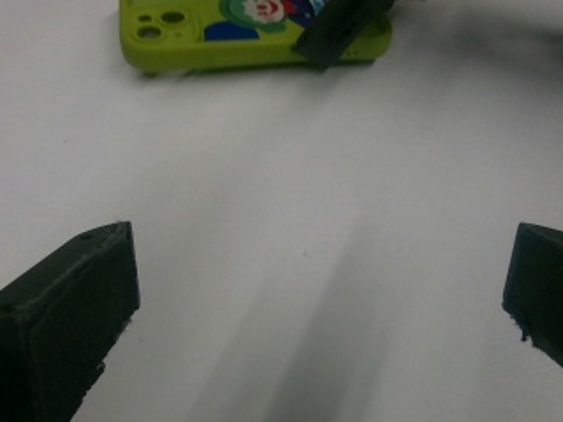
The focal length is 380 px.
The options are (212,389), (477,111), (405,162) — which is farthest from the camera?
(477,111)

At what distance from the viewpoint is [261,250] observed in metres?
0.16

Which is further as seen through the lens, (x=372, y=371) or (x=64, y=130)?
(x=64, y=130)

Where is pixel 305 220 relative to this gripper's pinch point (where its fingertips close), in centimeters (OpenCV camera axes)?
(-0.1, -0.3, 5.7)

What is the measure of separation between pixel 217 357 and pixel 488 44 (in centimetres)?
25.8

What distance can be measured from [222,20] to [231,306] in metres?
0.16

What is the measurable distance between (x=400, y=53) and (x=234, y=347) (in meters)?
0.20

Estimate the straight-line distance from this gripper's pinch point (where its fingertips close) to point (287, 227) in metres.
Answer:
0.06

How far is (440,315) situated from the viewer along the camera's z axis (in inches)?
6.11

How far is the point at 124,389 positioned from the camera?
0.13 metres

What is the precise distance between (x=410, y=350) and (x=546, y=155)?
142 mm

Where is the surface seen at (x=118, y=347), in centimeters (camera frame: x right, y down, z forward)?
(-5.8, 4.9, 13.7)

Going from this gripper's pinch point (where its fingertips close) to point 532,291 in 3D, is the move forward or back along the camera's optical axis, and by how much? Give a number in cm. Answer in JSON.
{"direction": "back", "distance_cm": 3.2}

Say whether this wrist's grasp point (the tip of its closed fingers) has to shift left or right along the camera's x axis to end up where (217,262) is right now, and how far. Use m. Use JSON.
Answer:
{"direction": "left", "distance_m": 0.037}

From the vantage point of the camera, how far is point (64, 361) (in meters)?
0.06

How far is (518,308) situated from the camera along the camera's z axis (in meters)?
0.09

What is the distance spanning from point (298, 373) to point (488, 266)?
0.10 meters

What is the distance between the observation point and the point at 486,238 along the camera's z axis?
0.18m

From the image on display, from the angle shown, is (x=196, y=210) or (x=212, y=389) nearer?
(x=212, y=389)

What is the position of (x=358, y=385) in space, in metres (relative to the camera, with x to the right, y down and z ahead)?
(0.028, 0.064, 0.138)

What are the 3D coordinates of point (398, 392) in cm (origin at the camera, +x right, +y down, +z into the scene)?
(4.3, 6.7, 13.9)

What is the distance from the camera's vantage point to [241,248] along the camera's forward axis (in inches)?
6.33

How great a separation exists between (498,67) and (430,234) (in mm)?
143

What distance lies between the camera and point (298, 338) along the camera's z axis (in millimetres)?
145

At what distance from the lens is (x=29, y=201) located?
16.3 cm

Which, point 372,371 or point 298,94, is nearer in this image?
point 372,371

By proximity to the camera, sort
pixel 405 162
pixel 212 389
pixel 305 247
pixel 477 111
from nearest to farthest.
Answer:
1. pixel 212 389
2. pixel 305 247
3. pixel 405 162
4. pixel 477 111
